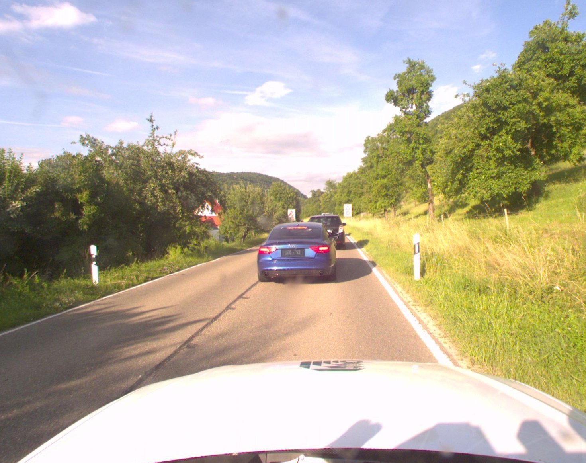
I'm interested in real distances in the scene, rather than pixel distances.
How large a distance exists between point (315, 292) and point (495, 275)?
3322 mm

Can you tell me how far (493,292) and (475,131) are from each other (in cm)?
1374

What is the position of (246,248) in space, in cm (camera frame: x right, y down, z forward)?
(-257, 93, 2253)

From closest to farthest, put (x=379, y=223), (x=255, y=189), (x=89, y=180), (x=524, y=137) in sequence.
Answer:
1. (x=89, y=180)
2. (x=524, y=137)
3. (x=379, y=223)
4. (x=255, y=189)

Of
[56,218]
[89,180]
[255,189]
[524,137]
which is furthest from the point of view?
[255,189]

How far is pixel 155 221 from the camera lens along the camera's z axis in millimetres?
20297

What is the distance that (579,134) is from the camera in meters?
17.5

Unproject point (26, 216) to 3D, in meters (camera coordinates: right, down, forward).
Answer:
(-7.82, -0.45, 12.19)

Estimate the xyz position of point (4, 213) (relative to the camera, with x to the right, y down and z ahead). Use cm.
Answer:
(-777, -51, 1121)

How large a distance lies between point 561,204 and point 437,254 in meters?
9.02

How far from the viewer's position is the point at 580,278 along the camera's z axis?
5.32m

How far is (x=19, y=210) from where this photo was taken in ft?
36.8

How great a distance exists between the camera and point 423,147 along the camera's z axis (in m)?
21.0

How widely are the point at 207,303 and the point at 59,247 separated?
1060 centimetres

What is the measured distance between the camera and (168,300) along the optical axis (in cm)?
767

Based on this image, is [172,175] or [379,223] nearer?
[172,175]

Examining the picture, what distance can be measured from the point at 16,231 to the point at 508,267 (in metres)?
12.3

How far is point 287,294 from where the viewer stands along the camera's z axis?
7.75m

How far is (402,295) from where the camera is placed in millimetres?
7296

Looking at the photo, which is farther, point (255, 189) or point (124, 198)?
point (255, 189)

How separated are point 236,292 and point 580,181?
58.5 ft

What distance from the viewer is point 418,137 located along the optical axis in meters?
21.7

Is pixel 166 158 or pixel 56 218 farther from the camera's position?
pixel 166 158
